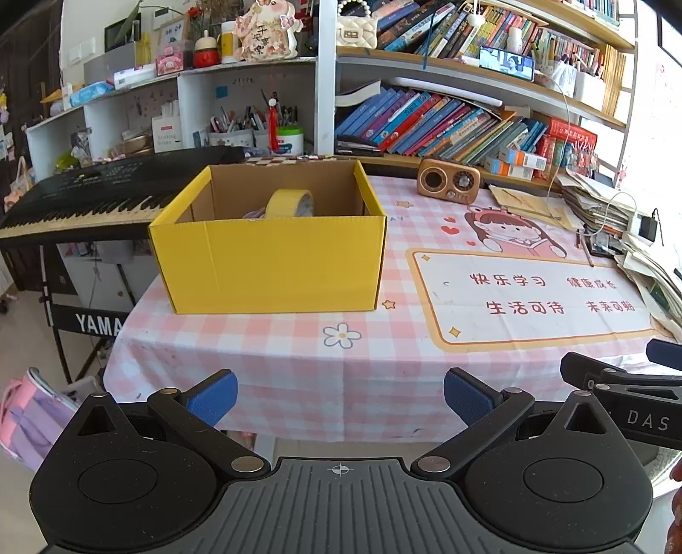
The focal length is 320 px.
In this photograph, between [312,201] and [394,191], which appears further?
[394,191]

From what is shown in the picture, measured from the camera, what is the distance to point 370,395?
33.6 cm

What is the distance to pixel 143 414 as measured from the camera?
0.079m

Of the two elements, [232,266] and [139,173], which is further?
[139,173]

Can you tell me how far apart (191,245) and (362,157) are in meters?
0.601

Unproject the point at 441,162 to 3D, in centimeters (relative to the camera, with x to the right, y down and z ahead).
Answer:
(21.1, -28.1, 61.2)

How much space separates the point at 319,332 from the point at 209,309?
0.422 ft

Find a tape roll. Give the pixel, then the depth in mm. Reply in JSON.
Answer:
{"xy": [290, 203], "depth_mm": 411}

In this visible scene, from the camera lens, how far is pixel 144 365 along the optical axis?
335mm

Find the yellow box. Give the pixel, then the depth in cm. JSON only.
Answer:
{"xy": [269, 260], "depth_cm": 30.6}

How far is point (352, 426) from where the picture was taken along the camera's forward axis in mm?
382

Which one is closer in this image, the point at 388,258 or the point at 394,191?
the point at 388,258

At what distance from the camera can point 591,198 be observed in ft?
1.996

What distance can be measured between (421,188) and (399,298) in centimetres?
37.3

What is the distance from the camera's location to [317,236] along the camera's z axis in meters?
0.293

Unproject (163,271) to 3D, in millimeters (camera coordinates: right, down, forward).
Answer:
(-192, -25, 303)

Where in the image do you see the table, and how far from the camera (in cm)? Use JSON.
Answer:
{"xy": [298, 375], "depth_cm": 32.0}

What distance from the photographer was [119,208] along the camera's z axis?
56.6 centimetres

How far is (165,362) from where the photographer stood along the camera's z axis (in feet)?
1.070

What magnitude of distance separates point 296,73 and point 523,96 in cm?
72.4
